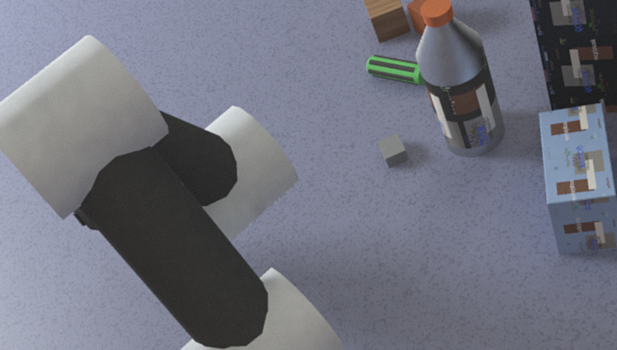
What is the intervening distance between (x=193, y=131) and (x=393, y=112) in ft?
1.346

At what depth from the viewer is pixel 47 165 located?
59.3 centimetres

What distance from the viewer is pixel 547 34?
90.4 centimetres

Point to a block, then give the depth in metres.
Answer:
[393,150], 1.015 metres

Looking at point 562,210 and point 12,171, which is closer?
point 562,210

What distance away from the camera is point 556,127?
87.1cm

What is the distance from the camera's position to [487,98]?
0.940 meters

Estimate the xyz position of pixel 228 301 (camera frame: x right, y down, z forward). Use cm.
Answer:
(-5.9, 9.3, 66.6)

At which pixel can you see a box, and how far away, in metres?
[579,179], 0.824 metres

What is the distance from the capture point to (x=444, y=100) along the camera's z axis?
932 millimetres

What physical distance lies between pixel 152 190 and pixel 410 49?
0.579 m

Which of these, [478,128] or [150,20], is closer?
[478,128]

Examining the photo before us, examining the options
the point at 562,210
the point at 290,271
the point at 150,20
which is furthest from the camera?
the point at 150,20

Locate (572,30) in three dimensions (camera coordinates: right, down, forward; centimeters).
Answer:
(26.0, -14.1, 89.1)

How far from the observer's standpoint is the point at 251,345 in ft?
2.220

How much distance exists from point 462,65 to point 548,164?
5.17 inches

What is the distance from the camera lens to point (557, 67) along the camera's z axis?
36.83 inches

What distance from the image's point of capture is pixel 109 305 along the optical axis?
103.4 centimetres

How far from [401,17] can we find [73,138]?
24.82 inches
